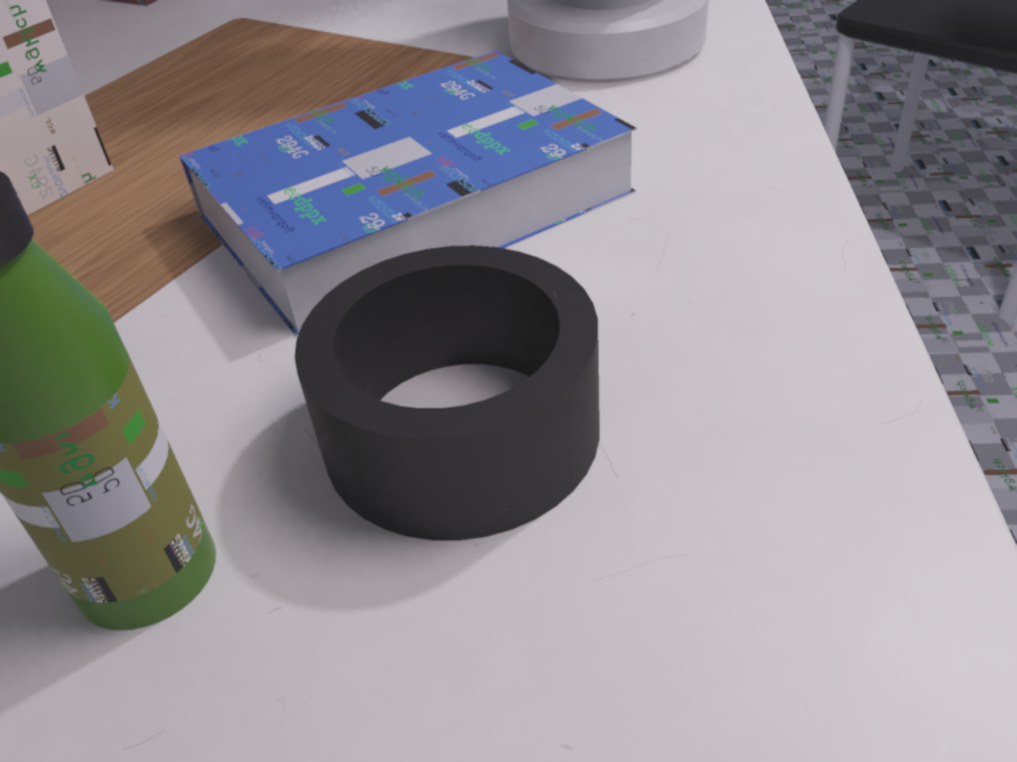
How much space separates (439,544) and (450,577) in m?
0.01

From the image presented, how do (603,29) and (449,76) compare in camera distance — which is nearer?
(449,76)

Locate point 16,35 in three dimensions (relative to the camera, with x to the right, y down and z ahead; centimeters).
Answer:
(-23.9, -16.8, 44.8)

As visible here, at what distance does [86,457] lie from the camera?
0.791 feet

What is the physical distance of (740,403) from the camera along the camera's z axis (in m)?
0.34

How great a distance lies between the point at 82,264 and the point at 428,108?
0.18 m

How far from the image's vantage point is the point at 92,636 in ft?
0.94

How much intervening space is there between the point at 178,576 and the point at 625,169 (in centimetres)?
27.9

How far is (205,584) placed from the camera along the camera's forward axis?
0.30m

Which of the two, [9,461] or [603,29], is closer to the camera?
[9,461]

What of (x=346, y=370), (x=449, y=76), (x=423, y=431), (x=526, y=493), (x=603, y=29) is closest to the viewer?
(x=423, y=431)

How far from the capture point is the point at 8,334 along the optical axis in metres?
0.22

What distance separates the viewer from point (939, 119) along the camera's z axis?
2.20m

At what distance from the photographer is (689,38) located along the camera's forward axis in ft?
1.81

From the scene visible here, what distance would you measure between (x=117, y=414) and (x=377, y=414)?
0.07 metres

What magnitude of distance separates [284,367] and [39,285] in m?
0.16

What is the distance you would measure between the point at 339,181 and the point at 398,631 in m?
0.22

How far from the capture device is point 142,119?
0.56m

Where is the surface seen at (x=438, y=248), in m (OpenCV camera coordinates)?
(-0.026, -0.050, 0.345)

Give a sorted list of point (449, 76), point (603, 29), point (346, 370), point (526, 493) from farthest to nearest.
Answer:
point (603, 29)
point (449, 76)
point (346, 370)
point (526, 493)

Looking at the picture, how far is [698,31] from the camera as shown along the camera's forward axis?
0.56m

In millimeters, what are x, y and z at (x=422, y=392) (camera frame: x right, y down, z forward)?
(-33, 4, 358)
